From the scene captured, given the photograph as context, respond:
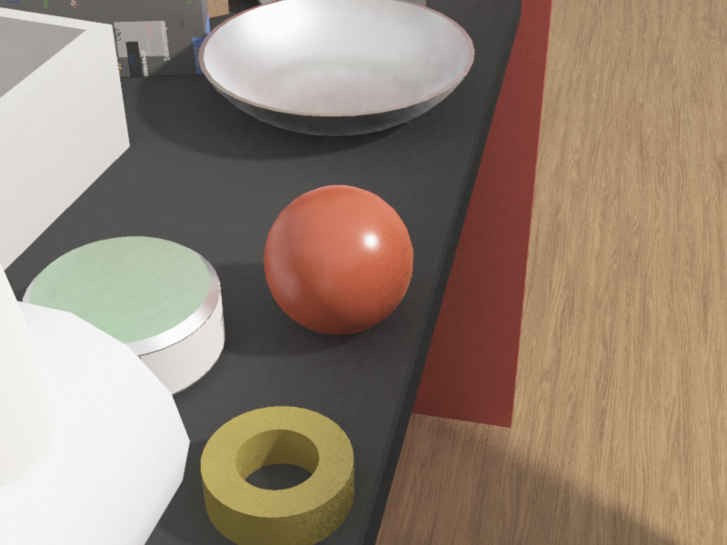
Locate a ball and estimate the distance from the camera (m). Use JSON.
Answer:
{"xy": [338, 260], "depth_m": 0.486}

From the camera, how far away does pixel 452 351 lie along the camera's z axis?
136.2 centimetres

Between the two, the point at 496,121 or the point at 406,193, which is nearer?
the point at 406,193

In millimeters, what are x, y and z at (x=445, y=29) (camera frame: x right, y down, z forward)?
(51, -150, 717)

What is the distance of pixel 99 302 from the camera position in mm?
493

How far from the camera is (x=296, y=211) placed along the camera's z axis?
500mm

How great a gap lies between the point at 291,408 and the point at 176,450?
0.635 feet

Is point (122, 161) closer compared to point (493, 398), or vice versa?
point (122, 161)

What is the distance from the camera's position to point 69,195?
2.018 feet

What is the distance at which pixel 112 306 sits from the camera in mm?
491

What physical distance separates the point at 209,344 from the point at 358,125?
18.6 cm

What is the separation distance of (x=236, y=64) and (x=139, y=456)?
1.595 feet

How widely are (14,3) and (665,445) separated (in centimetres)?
96.7

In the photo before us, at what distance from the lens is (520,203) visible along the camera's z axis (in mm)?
1221

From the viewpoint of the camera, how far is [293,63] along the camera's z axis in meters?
0.73

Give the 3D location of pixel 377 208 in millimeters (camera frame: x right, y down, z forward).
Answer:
(6, -28, 501)

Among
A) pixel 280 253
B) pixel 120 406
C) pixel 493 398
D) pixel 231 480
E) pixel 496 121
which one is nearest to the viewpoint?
pixel 120 406

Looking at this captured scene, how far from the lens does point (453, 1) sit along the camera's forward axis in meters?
0.83
